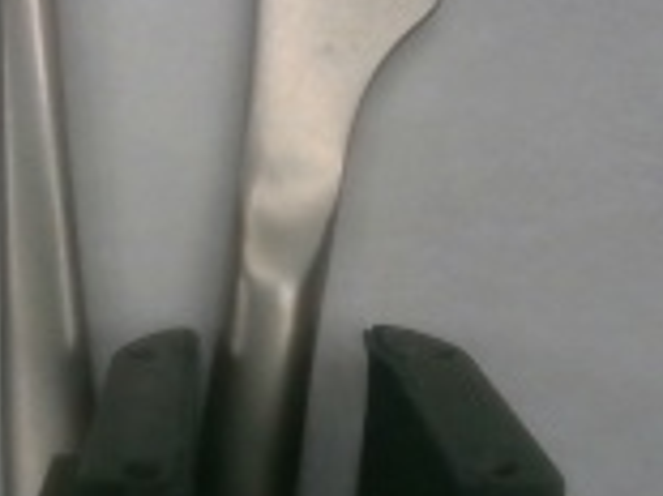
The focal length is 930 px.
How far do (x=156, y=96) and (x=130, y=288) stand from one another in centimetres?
2.2

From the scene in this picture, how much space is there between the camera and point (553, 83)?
0.114 m

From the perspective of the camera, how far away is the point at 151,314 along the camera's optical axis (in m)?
0.107

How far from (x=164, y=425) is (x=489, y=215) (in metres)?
0.053

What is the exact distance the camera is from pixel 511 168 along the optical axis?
114mm

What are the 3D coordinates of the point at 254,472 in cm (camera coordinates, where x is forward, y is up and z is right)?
(9.4, -2.3, -0.8)

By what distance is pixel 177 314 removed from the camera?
0.353 feet

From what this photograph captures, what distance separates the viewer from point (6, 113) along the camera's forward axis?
0.341ft

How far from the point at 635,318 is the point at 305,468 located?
43mm

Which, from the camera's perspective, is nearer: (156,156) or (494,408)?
(494,408)

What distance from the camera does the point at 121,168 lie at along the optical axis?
107 mm

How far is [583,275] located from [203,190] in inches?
1.81

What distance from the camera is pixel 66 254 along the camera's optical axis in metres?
0.105

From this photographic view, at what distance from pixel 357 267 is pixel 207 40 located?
0.031m

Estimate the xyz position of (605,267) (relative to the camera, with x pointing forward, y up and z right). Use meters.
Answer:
(0.115, -0.003, 0.032)

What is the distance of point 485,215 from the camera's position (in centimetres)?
11.3

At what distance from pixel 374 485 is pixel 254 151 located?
42 mm

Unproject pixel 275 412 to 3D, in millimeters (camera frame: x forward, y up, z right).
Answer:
(99, -18, -6)

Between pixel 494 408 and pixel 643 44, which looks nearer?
pixel 494 408

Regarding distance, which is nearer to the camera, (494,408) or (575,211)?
(494,408)

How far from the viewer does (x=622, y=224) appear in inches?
4.55
